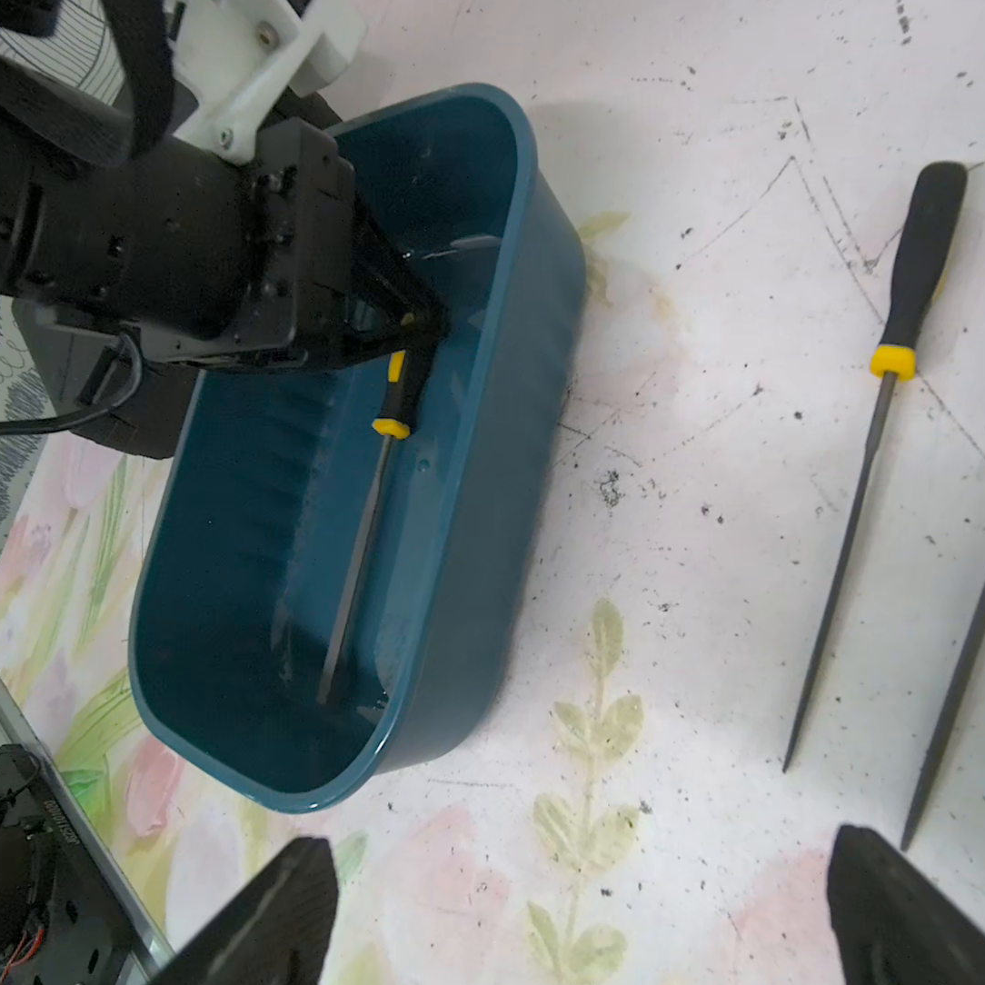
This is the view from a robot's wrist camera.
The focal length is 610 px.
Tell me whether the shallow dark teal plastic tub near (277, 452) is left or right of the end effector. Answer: Left, judging by the image.
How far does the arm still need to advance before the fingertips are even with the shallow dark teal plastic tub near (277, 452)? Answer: 215 mm forward.
